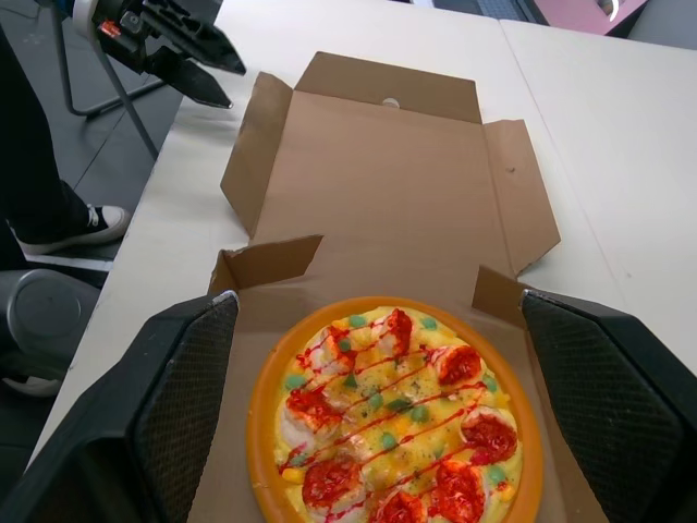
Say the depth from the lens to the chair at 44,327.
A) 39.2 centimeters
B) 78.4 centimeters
A
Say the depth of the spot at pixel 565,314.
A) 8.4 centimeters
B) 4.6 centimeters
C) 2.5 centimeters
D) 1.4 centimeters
A
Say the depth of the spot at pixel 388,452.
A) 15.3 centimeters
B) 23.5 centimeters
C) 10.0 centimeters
B
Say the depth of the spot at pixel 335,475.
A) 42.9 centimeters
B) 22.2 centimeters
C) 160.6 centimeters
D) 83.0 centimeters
B
